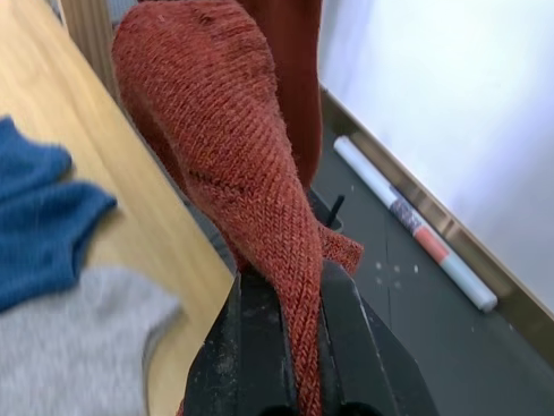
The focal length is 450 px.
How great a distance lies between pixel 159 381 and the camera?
0.228m

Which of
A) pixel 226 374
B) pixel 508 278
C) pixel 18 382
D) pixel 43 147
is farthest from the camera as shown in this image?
pixel 508 278

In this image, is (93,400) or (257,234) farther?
(93,400)

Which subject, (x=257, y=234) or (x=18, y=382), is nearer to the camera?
(x=257, y=234)

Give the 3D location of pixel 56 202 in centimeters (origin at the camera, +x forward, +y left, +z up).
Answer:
(28.1, 14.4, 0.4)

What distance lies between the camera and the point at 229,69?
93mm

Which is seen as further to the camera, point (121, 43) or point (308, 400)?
point (121, 43)

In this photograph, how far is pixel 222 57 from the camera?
0.094m

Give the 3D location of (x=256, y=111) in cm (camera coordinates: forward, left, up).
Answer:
(8.8, 0.4, 1.9)

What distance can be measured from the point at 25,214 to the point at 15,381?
10.7cm

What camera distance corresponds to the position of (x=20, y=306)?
23.8 centimetres

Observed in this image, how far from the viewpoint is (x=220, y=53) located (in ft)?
0.308

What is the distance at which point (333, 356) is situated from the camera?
0.061 m

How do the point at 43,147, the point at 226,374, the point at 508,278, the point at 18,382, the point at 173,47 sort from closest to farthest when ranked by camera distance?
the point at 226,374, the point at 173,47, the point at 18,382, the point at 43,147, the point at 508,278

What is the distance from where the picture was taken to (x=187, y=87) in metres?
0.089

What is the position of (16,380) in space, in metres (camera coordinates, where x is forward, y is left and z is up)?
(0.213, 0.132, -0.088)

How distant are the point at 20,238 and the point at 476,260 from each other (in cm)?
110.6

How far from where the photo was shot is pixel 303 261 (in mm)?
73

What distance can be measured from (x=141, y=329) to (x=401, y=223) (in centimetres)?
115.1

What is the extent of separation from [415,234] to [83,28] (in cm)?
98.8

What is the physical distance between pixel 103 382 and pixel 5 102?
0.273 metres

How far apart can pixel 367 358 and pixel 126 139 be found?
1.068 ft

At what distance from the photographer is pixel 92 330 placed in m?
0.237
